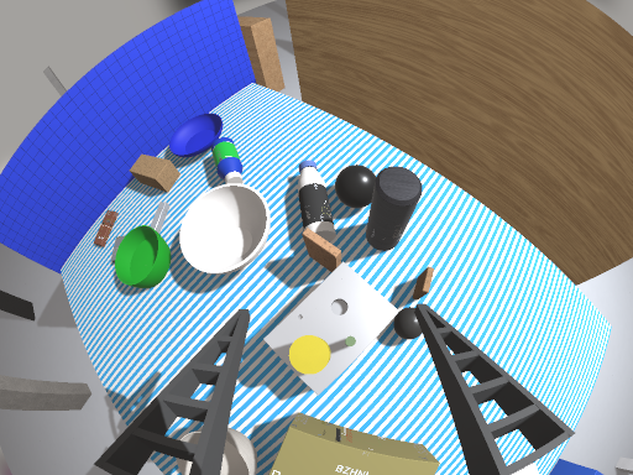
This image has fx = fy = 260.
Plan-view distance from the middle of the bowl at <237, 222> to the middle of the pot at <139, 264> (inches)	7.0
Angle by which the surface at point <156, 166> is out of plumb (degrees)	89
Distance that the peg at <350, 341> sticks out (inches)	1.2
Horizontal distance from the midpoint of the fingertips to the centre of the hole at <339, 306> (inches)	1.1
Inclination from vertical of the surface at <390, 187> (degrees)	89
